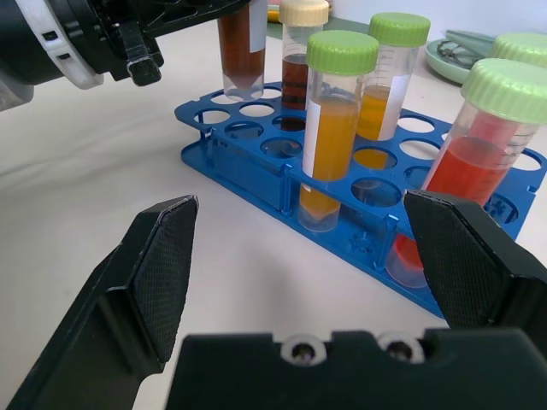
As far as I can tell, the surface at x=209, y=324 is 17.1 centimetres from the camera.
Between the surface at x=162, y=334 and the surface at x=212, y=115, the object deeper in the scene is the surface at x=212, y=115.
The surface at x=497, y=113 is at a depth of 11.7 centimetres.
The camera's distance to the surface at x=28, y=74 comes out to 16.5 centimetres.
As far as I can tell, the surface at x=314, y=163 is 18.9 centimetres from the camera.
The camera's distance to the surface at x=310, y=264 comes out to 20.6 centimetres.
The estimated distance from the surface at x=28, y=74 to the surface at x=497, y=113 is 20.6 centimetres.
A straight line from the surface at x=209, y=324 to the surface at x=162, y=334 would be 10.5 centimetres long.
